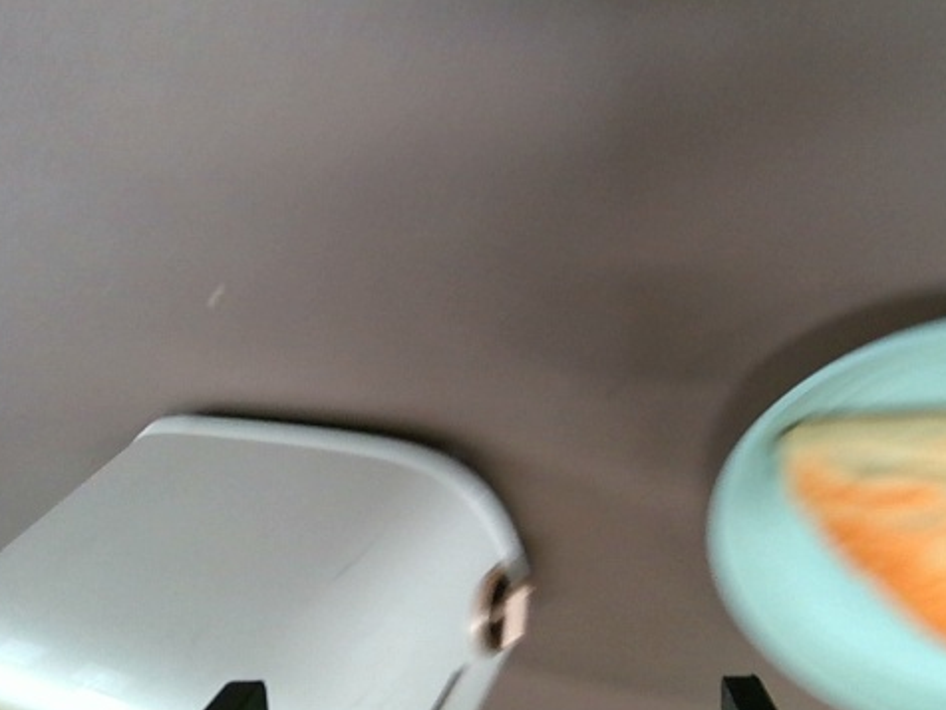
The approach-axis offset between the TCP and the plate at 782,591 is 16.1 cm.
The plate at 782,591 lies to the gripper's right.
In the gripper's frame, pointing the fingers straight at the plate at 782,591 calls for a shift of 10.5 cm to the right and 4.3 cm down.
